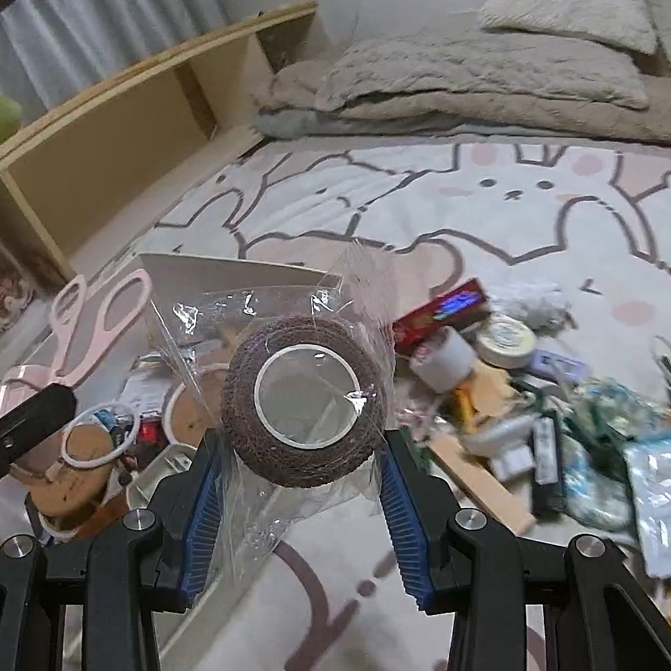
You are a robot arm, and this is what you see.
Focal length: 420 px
- the brown tape roll located at (279, 462) distance from lens: 103 mm.
- the brown tape roll located at (279, 462) - width: 43 mm.
